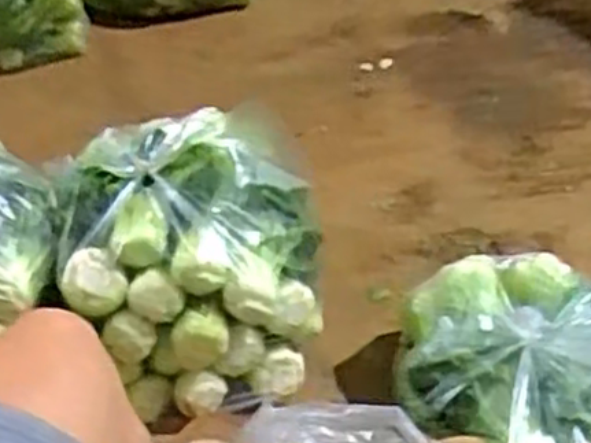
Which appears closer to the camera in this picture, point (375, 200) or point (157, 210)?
point (157, 210)

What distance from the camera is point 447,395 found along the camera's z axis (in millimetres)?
1040

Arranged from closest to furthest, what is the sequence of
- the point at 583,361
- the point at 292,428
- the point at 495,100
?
the point at 292,428 → the point at 583,361 → the point at 495,100

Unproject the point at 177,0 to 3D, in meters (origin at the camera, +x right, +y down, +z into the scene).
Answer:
(-0.228, -0.421, 1.841)

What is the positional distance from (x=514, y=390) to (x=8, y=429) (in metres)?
0.61

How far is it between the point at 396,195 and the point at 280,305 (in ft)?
1.52

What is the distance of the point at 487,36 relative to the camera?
1906 mm

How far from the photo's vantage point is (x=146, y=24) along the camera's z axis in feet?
6.06

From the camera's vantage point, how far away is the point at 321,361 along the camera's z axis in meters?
1.22

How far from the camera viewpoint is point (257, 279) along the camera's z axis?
1.02m

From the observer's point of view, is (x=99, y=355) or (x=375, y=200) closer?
(x=99, y=355)

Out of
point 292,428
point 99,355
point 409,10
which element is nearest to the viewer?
point 99,355

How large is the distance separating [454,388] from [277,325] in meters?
0.20

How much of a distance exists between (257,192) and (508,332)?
0.30 metres

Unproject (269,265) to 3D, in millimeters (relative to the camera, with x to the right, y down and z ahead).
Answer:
(-30, 48, 1046)

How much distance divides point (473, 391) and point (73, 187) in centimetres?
49.7

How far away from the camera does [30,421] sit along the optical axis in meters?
0.53

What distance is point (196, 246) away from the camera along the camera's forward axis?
3.351 feet

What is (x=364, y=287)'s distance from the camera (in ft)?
4.11

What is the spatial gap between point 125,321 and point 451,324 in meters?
0.35

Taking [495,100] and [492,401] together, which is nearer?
[492,401]

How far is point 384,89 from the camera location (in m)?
1.74

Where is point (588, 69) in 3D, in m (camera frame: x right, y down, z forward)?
(0.508, -0.264, 1.759)
